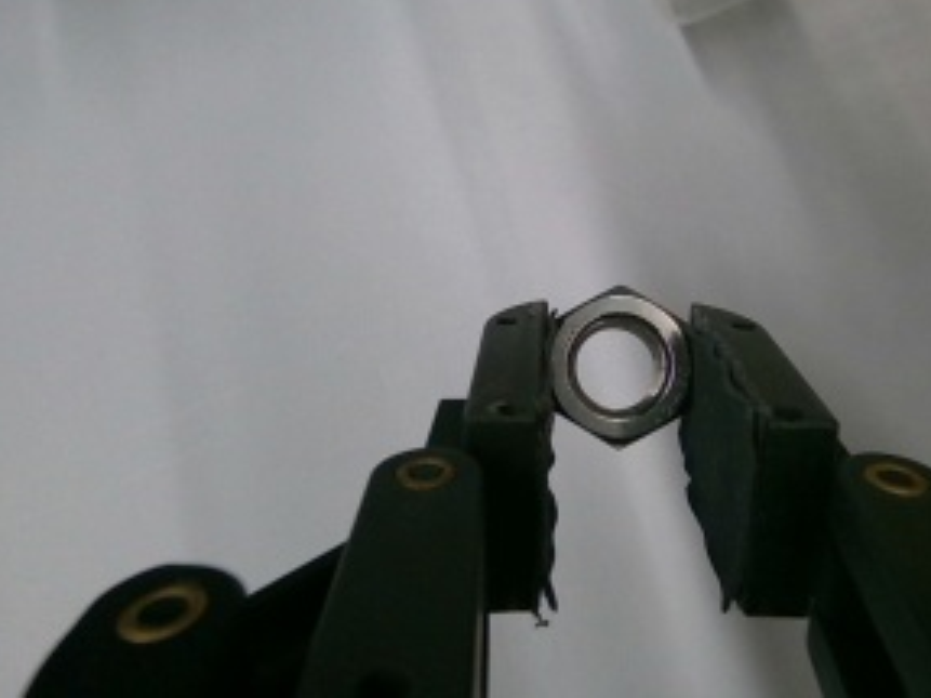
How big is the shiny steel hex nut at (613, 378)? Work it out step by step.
Physical span ≈ 2.2 cm
Endpoints: (587, 431), (651, 303)
Apparent span = √((651 - 587)² + (431 - 303)²) = 143 px
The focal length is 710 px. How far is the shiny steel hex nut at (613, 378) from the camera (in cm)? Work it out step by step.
Depth = focal length × physical span / apparent span = 710 × 2.2 / 143 = 10.9 cm
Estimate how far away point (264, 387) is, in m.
0.175
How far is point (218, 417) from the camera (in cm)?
17.5
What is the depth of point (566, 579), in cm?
15.4
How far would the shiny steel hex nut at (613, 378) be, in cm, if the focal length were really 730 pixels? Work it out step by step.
Depth = focal length × physical span / apparent span = 730 × 2.2 / 143 = 11.2 cm
